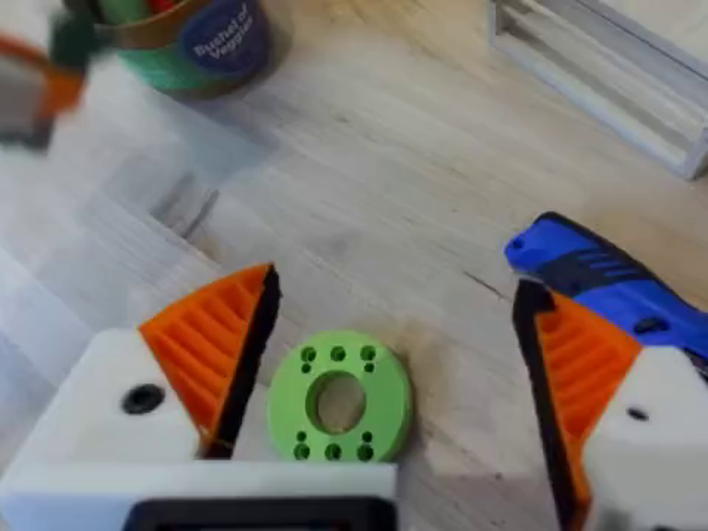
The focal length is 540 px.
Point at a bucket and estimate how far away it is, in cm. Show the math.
Pixel: (195, 49)
Edge pixels: (131, 67), (268, 28)
Size in the image = sqrt((268 - 131)**2 + (67 - 28)**2) = 142 px
Physical size ~ 11.0 cm
Depth = focal length * physical size / size in the image = 540 * 11.0 / 142 = 41.8 cm
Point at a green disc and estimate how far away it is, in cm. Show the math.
Pixel: (342, 353)
Edge pixels: (269, 396), (410, 396)
Size in the image = 410 - 269 = 141 px
Physical size ~ 8.8 cm
Depth = focal length * physical size / size in the image = 540 * 8.8 / 141 = 33.7 cm
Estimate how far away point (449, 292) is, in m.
0.35
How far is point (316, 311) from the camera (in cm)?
36.6
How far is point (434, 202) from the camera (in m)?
0.38
